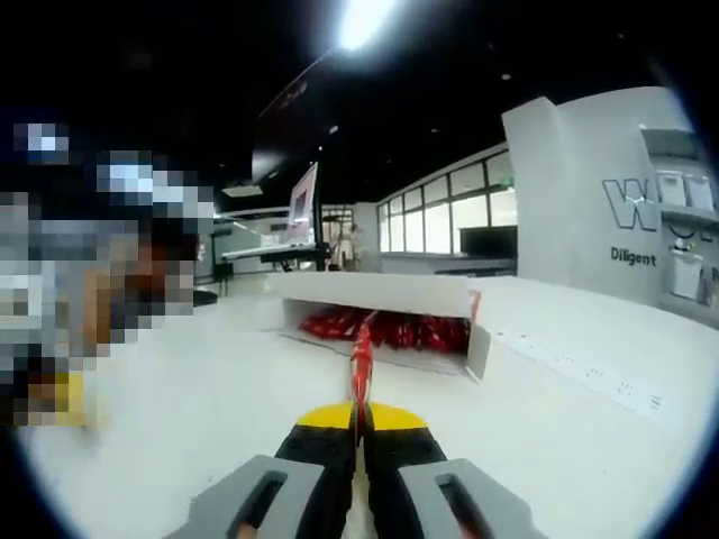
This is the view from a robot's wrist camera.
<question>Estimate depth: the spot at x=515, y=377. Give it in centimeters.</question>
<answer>I'd estimate 16.7cm.</answer>
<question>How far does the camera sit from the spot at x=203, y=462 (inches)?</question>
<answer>Depth: 3.4in.</answer>
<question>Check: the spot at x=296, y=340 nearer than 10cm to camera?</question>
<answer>No.</answer>
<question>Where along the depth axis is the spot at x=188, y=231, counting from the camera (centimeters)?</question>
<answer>Approximately 18.1cm.</answer>
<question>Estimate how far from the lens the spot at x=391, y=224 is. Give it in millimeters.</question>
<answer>It's 4929mm away.</answer>
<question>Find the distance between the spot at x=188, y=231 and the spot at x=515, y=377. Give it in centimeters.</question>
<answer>Somewhere around 33.2cm.</answer>
